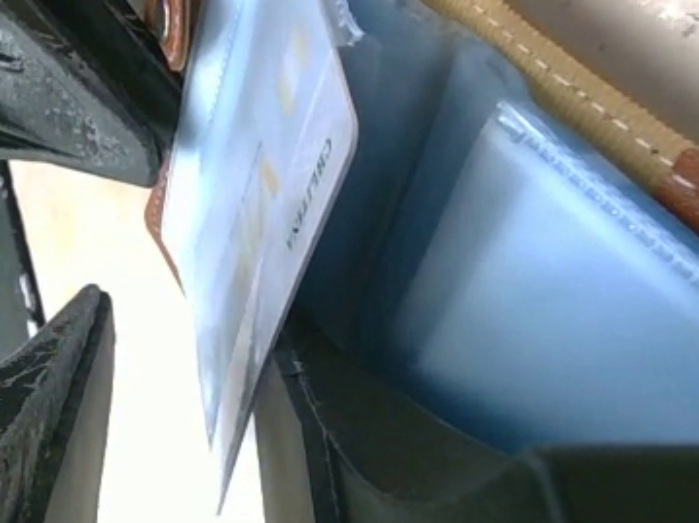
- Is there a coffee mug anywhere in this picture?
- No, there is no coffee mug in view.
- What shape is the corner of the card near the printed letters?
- Rounded
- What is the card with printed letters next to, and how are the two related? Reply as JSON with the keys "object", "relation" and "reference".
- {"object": "pale card", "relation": "next to", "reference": "clear bluish plastic sleeve"}
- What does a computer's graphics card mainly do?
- It processes and renders the images that are shown on the screen.
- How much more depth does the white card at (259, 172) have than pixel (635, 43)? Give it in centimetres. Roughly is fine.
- 3 centimeters
